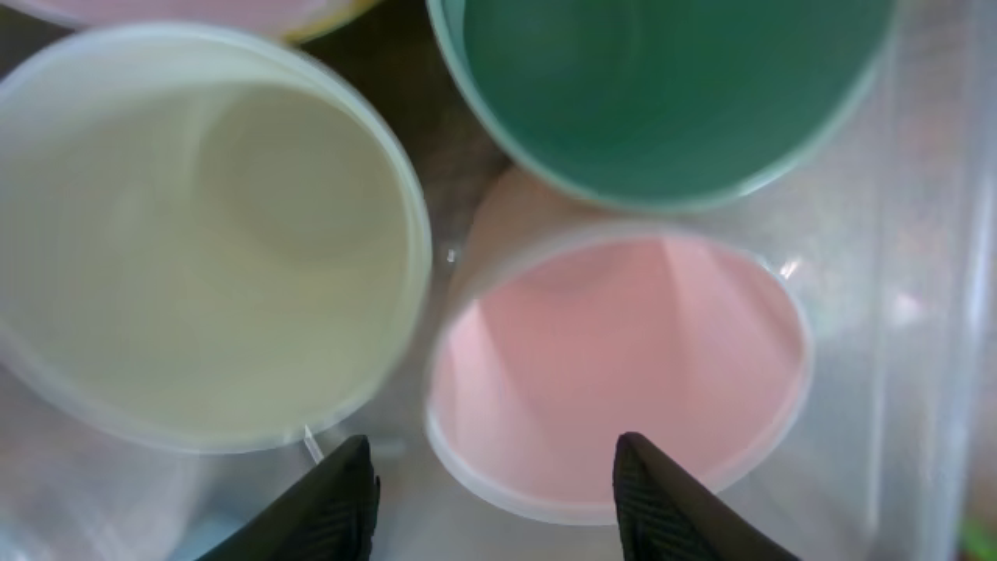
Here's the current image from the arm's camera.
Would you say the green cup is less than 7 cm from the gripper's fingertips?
no
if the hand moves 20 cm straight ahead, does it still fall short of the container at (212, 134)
no
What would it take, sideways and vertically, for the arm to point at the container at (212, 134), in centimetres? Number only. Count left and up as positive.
9.0, 4.4
